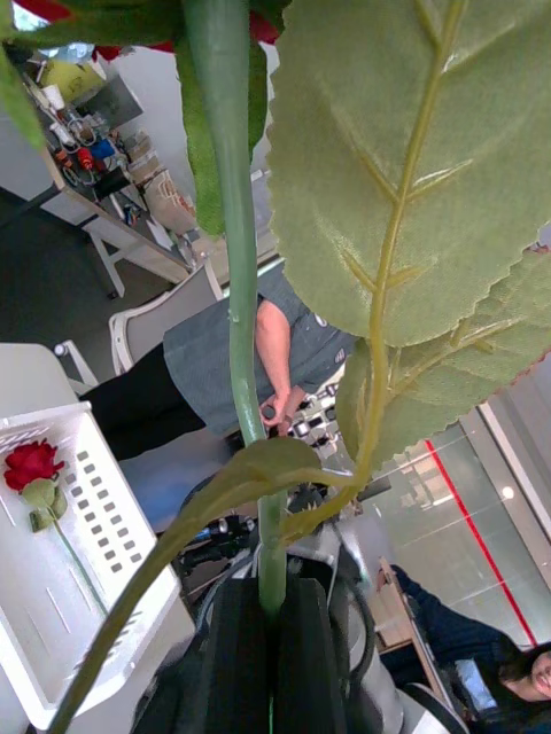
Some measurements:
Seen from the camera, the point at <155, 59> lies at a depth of 225.5 centimetres.
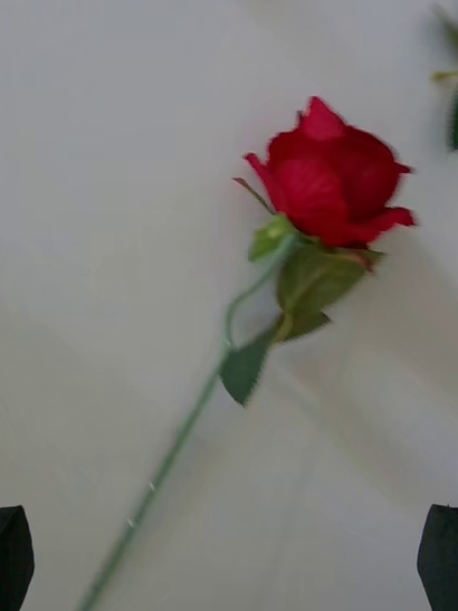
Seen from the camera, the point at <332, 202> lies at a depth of 20.8 centimetres.
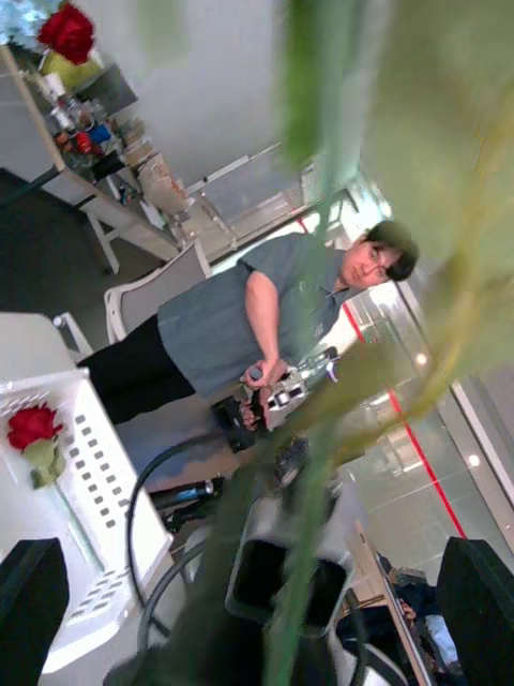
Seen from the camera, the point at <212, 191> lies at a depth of 397.4 centimetres.
